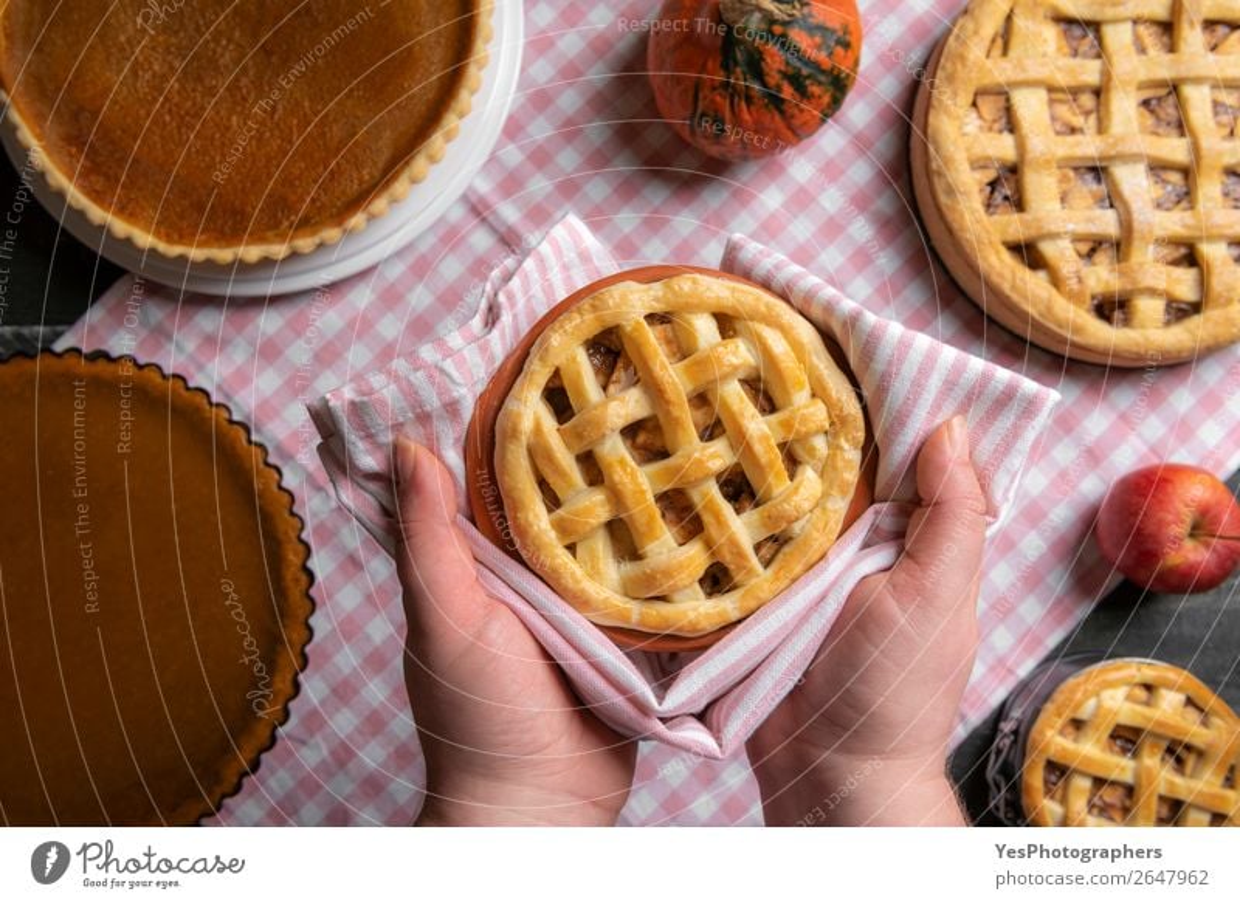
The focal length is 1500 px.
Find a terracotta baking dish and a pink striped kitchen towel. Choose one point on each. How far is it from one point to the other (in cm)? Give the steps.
Terracotta baking dish: at (506, 383), depth ≈ 48.9 cm
Pink striped kitchen towel: at (783, 624), depth ≈ 48.9 cm
Difference in the image plane ≈ 12.0 cm
Depth difference = 48.9 - 48.9 = 0.0 cm
Total distance = √(difference in the image plane² + depth difference²) = √(12.0² + 0.0²) = 12.0 cm
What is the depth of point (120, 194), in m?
0.53
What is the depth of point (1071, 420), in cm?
58.2
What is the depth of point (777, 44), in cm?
51.2
